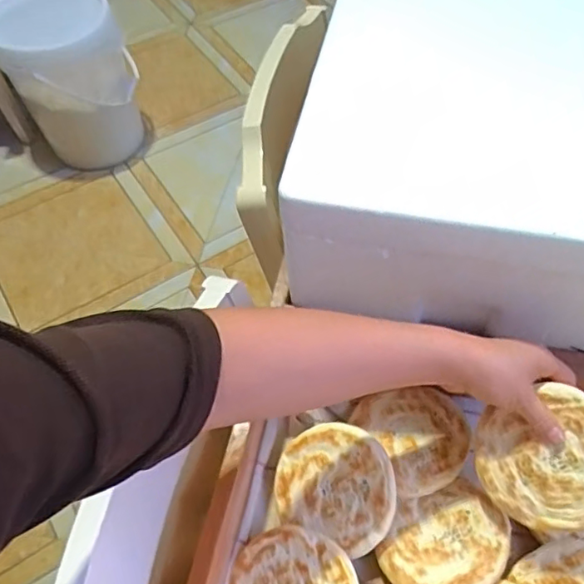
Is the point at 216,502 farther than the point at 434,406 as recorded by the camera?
No

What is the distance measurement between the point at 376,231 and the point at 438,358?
113 millimetres

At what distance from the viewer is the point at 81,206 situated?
70.08 inches

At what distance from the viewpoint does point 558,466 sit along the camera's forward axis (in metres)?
0.45

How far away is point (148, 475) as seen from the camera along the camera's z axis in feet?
1.54

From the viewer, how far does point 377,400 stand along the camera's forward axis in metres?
0.58

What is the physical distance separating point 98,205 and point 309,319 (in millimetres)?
1545

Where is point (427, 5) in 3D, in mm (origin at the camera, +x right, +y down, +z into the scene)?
(174, -363, 708)

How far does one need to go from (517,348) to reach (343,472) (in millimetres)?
197

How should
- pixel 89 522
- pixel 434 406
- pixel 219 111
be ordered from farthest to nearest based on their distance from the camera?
pixel 219 111 > pixel 434 406 > pixel 89 522

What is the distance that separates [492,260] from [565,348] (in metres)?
0.16

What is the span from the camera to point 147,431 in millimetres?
297

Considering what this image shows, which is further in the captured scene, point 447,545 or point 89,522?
point 447,545

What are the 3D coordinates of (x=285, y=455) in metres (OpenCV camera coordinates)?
(-0.005, 0.162, 0.550)

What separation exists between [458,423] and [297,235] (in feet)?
0.84

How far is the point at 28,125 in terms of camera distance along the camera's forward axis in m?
1.75

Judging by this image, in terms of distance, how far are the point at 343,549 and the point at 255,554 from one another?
80 mm

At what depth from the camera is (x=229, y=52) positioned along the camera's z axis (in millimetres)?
2379

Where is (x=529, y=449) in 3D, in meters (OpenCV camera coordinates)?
(0.206, 0.136, 0.464)

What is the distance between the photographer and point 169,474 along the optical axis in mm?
494

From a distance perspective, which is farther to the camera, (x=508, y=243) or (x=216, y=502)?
(x=216, y=502)

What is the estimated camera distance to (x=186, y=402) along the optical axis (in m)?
0.33

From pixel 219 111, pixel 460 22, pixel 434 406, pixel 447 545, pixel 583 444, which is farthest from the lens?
pixel 219 111
